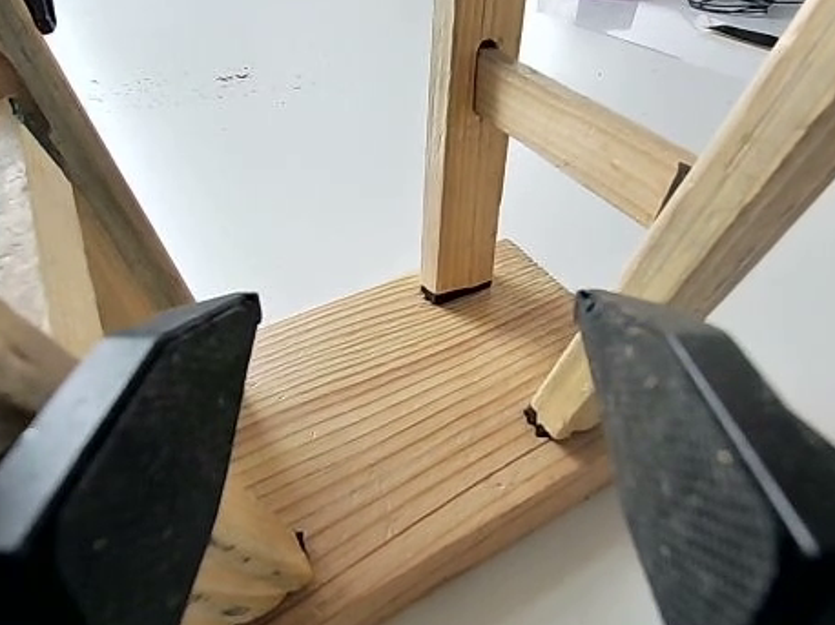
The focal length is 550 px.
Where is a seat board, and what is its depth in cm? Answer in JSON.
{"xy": [394, 443], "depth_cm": 21.2}
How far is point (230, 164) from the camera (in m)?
0.42
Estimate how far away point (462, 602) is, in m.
0.19
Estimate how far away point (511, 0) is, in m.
0.20
